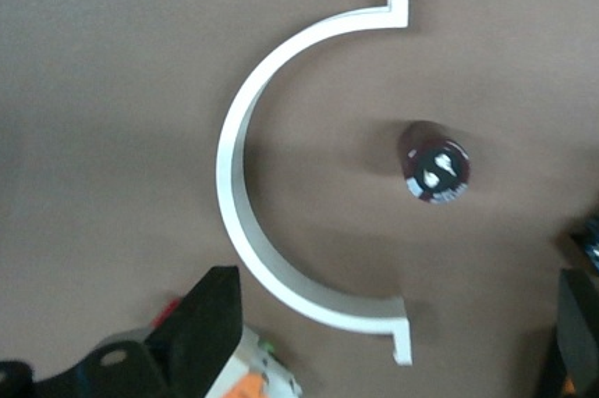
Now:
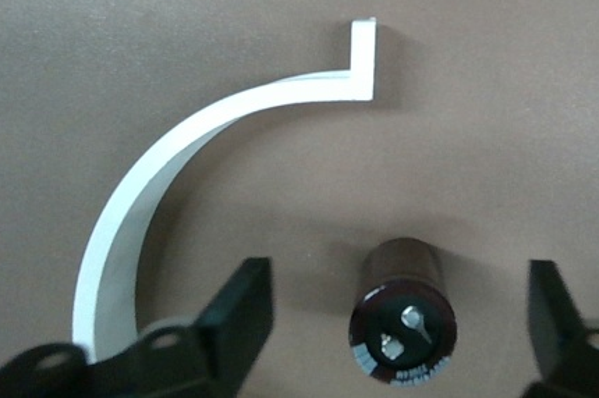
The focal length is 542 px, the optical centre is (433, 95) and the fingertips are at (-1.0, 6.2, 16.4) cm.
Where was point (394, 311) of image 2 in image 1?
[432, 157]
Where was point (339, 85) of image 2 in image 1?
[384, 17]
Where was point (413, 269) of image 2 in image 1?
[439, 134]
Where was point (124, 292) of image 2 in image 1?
[241, 165]
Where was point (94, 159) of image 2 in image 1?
[208, 75]
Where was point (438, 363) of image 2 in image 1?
[458, 188]
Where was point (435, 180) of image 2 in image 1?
[445, 81]
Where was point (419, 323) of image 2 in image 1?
[447, 165]
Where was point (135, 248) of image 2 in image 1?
[243, 137]
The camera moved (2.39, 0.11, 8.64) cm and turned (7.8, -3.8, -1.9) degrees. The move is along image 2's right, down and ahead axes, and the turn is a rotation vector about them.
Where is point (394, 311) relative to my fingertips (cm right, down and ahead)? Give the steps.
In image 1: (432, 157)
Lens distortion: small
With the camera's turn undone = (432, 157) rotated by (-7.8, 3.8, 1.9) degrees = (465, 234)
Shift in y = 234 - 311 = -77 px
Pixels from centre = 234 - 95 = 139 px
Depth = (focal length * move down - pixels from centre * move ahead) / shift = (542 * 0.11 - 139 * 8.64) / (-77) = (59.62 - 1200.96) / (-77) = -1141.34 / (-77) = 14.8 cm
Right of the camera = (x - centre x) * depth / focal length = (394 - 433) * 14.8 / 542 = -1.1 cm
Down from the camera = (y - centre y) * depth / focal length = (311 - 95) * 14.8 / 542 = 5.9 cm
From the fingertips = (right, down, depth) - fingertips = (-1.1, 5.9, 14.8) - (-1.0, 6.2, 16.4) = (-0.1, -0.3, -1.6) cm
Between the fingers? yes
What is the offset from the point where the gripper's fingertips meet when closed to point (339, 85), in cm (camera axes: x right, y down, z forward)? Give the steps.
In image 1: (384, 17)
Lens distortion: small
With the camera's turn undone = (384, 17) rotated by (-7.8, 3.8, 1.9) degrees = (422, 91)
Shift in x = 422 - 339 = 83 px
Pixels from centre = 422 - 433 = -11 px
Depth = (focal length * move right - pixels from centre * move ahead) / shift = (542 * 2.39 - (-11) * 8.64) / 83 = (1295.38 - (-95.04)) / 83 = 1390.42 / 83 = 16.8 cm
Right of the camera = (x - centre x) * depth / focal length = (339 - 433) * 16.8 / 542 = -2.9 cm
Down from the camera = (y - centre y) * depth / focal length = (85 - 95) * 16.8 / 542 = -0.3 cm
From the fingertips = (right, down, depth) - fingertips = (-2.9, -0.3, 16.8) - (-1.0, 6.2, 16.4) = (-1.9, -6.5, 0.4) cm
Between the fingers? no
